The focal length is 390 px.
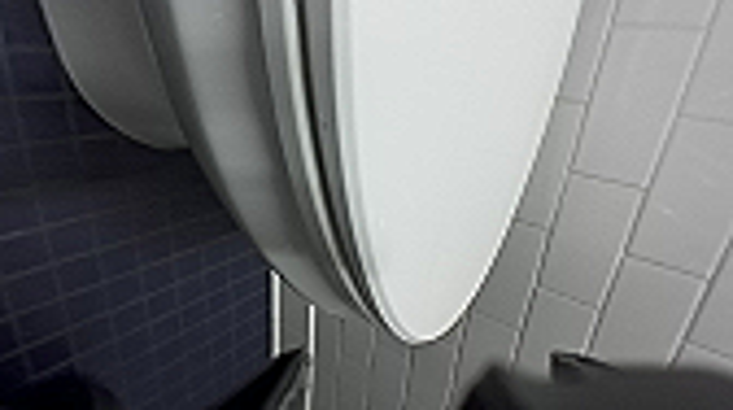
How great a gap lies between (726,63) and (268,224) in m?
0.464

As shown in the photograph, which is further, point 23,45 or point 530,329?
point 530,329

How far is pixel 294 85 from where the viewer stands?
15.2 centimetres

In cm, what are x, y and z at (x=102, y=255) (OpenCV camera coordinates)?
(-37.1, 5.7, 56.0)

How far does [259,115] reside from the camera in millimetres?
175

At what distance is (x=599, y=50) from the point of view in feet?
1.429

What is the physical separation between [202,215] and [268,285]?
9.84 inches

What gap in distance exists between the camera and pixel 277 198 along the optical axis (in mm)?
206

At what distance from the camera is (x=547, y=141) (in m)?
0.493

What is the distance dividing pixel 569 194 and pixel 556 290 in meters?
0.136

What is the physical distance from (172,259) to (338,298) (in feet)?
1.594

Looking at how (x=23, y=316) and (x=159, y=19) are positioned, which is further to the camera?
(x=23, y=316)

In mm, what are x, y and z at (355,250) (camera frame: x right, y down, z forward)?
(-3, 18, 200)

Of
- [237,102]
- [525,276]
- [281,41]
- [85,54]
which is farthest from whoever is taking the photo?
[525,276]

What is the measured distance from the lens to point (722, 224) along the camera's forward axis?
1.333 feet

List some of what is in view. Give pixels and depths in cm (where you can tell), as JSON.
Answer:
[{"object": "dark floor tiles", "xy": [98, 285], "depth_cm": 56.7}, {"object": "closed lid", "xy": [460, 141]}]

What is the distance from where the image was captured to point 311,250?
22.9 centimetres

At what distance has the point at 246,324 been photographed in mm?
837
